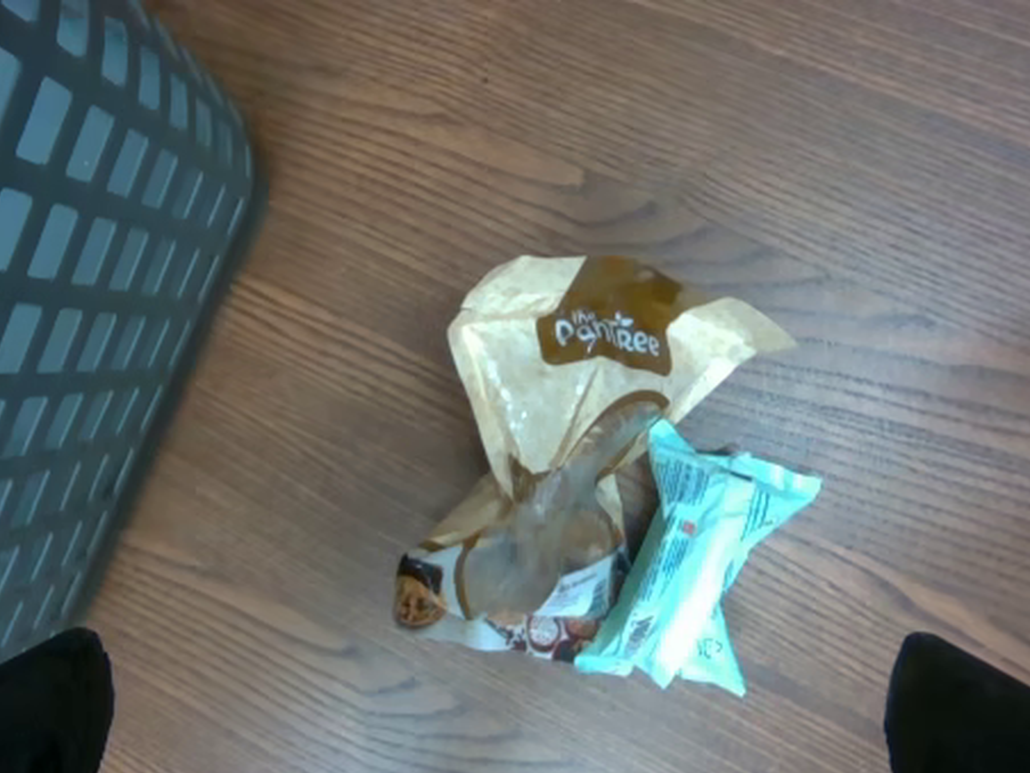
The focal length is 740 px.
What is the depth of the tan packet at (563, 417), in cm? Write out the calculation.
Actual span: about 18.6 cm
Endpoints: (418, 631), (660, 275)
Span in the image = sqrt((660 - 418)^2 + (631 - 275)^2) = 430 px
Depth = focal length * actual span / span in the image = 740 * 18.6 / 430 = 32.0 cm
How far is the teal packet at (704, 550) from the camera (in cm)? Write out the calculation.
Actual span: about 11.4 cm
Endpoints: (661, 686), (736, 454)
Span in the image = sqrt((736 - 661)^2 + (686 - 454)^2) = 244 px
Depth = focal length * actual span / span in the image = 740 * 11.4 / 244 = 34.6 cm
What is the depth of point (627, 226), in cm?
38.0
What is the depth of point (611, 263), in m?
0.296
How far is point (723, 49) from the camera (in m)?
0.371
